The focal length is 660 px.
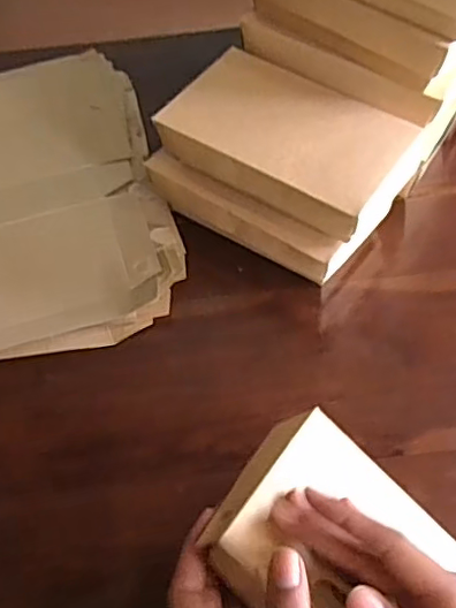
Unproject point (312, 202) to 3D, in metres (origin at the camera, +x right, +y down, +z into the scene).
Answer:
(0.063, -0.075, 0.488)

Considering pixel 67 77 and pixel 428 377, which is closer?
pixel 428 377

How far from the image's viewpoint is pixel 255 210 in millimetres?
525

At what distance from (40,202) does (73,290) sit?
116 mm

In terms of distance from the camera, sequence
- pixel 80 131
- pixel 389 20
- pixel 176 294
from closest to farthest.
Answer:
1. pixel 389 20
2. pixel 176 294
3. pixel 80 131

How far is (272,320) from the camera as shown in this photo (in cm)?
56.3

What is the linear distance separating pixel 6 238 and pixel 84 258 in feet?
0.261

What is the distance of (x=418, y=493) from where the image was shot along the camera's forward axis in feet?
1.509

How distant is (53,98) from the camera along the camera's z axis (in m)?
0.690

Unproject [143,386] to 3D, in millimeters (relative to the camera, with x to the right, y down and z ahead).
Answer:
(-66, 65, 520)

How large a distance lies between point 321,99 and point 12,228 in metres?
0.294

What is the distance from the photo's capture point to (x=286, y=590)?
29.4 cm

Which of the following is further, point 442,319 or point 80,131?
point 80,131

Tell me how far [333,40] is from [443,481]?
0.355 meters

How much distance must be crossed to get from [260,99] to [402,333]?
8.75 inches

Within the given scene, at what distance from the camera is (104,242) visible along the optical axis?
0.584m

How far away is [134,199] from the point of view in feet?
2.001

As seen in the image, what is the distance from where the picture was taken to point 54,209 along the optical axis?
0.618m

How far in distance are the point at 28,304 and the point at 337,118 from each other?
0.291 meters

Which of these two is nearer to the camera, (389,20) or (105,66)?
(389,20)

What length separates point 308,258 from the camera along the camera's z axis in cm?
52.5

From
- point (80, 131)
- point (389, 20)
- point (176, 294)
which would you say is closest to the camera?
point (389, 20)

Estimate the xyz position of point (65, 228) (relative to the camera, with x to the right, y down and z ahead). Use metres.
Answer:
(-0.144, -0.066, 0.600)
